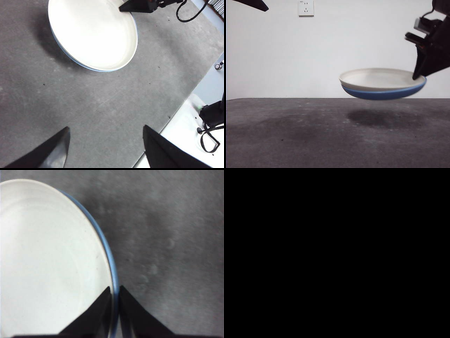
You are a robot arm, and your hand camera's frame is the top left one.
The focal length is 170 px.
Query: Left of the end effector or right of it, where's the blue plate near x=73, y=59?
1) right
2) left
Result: 2)
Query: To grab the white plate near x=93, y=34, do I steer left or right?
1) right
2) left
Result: 2)
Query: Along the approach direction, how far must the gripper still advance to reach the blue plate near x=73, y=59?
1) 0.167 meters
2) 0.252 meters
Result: 2)
